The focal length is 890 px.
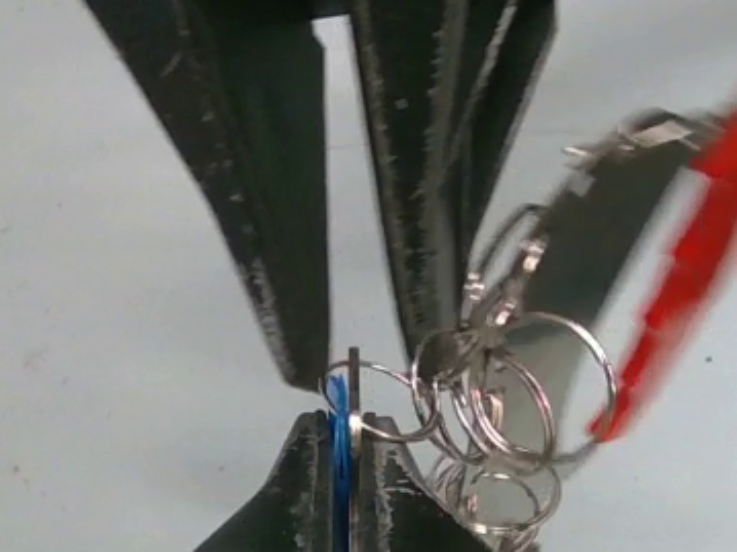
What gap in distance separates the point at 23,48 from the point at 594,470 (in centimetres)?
44.5

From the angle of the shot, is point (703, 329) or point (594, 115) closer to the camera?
point (703, 329)

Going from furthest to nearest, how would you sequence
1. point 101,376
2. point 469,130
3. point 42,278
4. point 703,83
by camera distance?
point 42,278 > point 101,376 > point 703,83 > point 469,130

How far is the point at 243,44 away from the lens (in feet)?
0.478

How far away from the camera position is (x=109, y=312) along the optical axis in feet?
1.651

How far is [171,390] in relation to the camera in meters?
0.476

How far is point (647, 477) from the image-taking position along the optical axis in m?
0.376

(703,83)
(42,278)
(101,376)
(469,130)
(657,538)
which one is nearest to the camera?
(469,130)

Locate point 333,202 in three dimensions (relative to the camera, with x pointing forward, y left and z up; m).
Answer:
(0.467, 0.018, 0.038)

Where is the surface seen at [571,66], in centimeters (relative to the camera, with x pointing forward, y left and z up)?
(43.5, -9.9, 10.1)

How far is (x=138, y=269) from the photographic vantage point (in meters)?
0.503

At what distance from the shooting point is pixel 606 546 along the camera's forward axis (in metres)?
0.375

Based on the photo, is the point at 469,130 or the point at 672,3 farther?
the point at 672,3

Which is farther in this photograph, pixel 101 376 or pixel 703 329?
pixel 101 376

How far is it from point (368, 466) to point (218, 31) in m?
0.070

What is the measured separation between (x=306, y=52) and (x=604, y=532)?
0.916 feet

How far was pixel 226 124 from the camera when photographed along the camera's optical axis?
140 mm

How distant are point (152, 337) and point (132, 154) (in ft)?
0.371

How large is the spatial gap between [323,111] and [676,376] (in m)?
0.260

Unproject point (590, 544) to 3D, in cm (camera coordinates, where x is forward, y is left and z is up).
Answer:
(37.8, -9.6, -11.7)

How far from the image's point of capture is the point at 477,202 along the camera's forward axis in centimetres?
16.6

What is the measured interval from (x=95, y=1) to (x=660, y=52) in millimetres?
344

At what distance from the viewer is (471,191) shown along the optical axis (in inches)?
6.50
